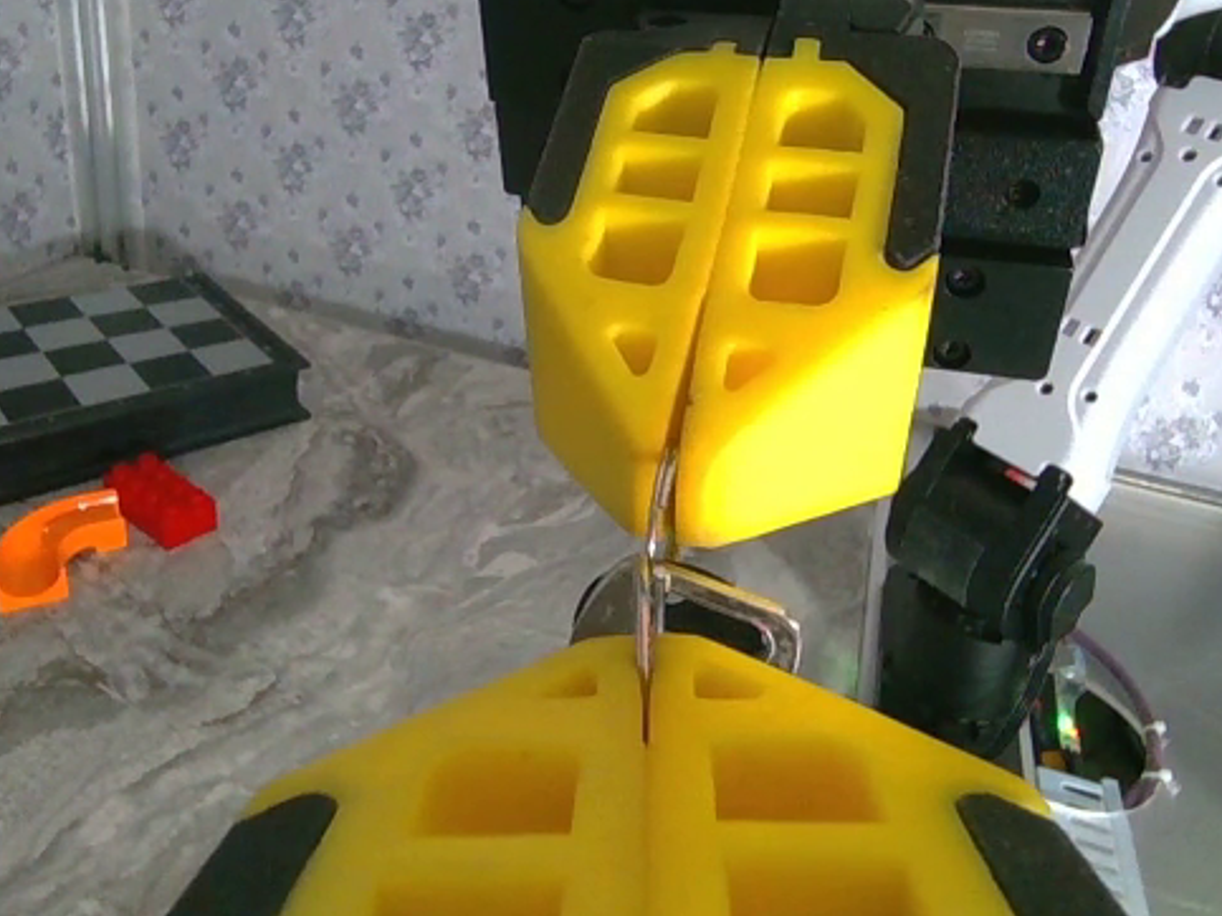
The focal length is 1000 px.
Q: Find the true width of the red brick located at column 160, row 497. Give it in centimeters. Format: JSON
A: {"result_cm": 4}
Q: hey which is further back, the chessboard located at column 34, row 388 or the orange curved block located at column 54, row 552
Format: JSON
A: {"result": "chessboard"}
Q: What's the as-the-crow-flies distance from the red brick located at column 160, row 497 to the chessboard located at column 34, row 388? Give it in centimeters. Format: JSON
A: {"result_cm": 12}
Q: Depth estimate for the red brick located at column 160, row 497, please. Give it in centimeters. Format: JSON
A: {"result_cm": 55}
